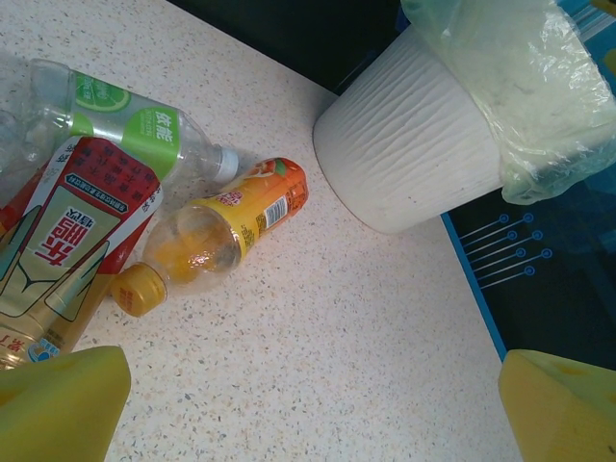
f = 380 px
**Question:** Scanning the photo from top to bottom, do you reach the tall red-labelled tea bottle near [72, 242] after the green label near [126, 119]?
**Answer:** Yes

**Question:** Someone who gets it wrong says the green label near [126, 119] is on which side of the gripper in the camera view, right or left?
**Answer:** Right

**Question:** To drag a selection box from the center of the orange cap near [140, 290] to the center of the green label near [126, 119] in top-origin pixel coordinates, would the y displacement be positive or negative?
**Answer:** Negative

